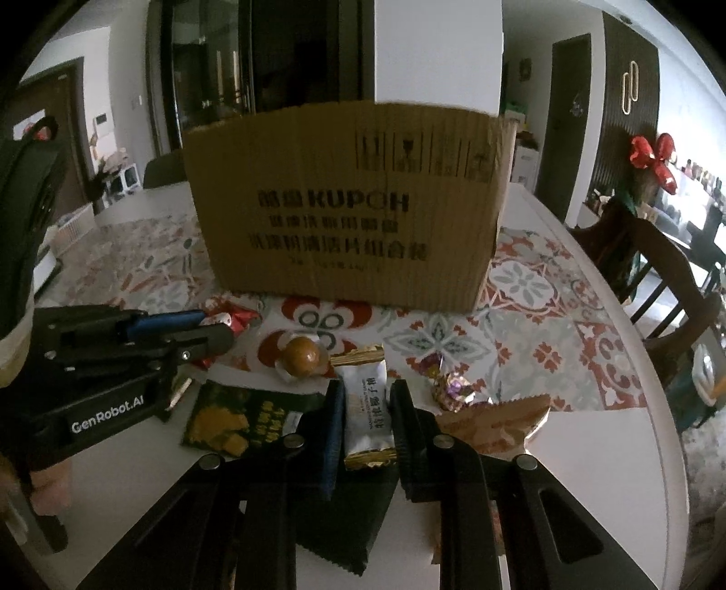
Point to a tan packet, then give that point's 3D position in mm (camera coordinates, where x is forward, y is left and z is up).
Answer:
[499, 420], at (123, -67, -54)

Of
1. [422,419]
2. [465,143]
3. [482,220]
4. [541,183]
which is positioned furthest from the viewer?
[541,183]

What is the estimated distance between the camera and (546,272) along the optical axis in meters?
0.271

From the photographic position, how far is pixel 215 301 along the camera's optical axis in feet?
0.780

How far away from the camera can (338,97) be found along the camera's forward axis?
1.210m

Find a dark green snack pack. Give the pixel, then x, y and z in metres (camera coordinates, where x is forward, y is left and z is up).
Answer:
(232, 415), at (0.142, 0.079, -0.060)

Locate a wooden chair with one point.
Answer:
[667, 249]

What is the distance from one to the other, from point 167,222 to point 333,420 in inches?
21.40

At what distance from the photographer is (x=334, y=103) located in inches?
4.88

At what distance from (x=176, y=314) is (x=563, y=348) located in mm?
284

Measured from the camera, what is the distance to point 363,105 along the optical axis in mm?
123

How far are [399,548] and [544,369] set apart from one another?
0.516 feet

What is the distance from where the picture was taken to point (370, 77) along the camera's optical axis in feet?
3.181

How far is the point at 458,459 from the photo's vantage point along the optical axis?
0.064 metres

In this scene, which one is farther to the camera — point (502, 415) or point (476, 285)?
point (476, 285)

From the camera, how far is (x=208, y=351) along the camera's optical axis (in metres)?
0.143

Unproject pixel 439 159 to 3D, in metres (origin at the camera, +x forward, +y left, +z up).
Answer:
(0.139, -0.041, 0.087)

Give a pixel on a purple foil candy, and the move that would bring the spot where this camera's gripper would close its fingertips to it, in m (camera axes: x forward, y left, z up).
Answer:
[456,388], offset (0.023, -0.051, -0.008)

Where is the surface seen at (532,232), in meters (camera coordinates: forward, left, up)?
(0.347, -0.243, 0.117)

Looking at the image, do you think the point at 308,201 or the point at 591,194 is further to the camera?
the point at 591,194

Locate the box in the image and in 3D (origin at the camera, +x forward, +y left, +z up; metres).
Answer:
[350,204], at (0.167, 0.011, 0.068)

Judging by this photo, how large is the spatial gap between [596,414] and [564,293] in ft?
0.473
